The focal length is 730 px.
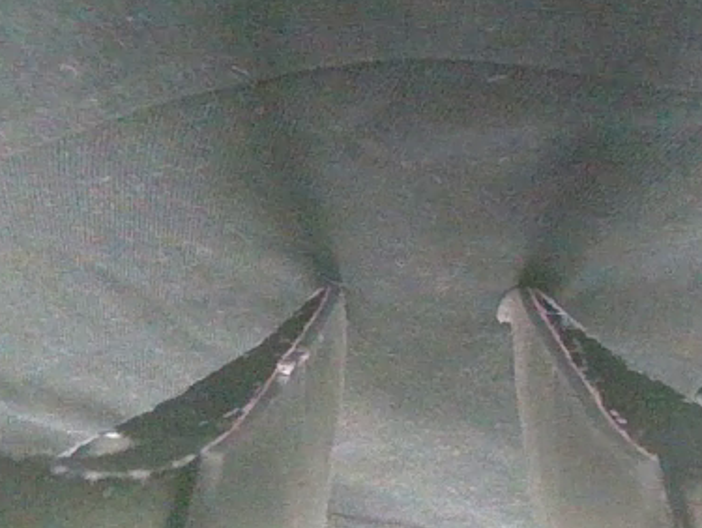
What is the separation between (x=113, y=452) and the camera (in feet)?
0.24

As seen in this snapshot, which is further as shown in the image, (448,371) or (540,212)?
(448,371)

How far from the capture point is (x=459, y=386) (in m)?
0.18

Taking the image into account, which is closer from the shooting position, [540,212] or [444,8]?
[444,8]

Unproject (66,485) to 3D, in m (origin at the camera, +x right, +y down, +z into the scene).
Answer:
(-0.017, 0.013, 0.046)

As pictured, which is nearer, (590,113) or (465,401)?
(590,113)

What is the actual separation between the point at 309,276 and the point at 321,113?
41 mm

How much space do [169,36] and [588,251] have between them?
0.08 m

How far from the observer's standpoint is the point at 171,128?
5.16 inches

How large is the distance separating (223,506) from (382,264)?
0.252ft

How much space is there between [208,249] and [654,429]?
3.91 inches

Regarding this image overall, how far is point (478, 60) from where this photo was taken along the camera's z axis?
4.35 inches

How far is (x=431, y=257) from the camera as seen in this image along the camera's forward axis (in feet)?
0.47

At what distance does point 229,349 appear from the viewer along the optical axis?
0.572 feet

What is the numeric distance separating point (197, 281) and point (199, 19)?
0.06 meters

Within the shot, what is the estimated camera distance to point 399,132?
0.400 ft

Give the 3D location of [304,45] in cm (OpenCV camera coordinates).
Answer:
(-0.7, -3.5, 11.5)

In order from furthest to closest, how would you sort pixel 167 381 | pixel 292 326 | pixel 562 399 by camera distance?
pixel 167 381, pixel 292 326, pixel 562 399

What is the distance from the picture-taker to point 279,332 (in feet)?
0.39

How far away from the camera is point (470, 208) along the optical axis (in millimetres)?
132

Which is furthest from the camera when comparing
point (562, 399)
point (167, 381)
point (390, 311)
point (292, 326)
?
point (167, 381)

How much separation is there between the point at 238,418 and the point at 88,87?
2.81 inches

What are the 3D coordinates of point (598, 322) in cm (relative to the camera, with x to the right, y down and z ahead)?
(5.2, 1.3, 15.2)
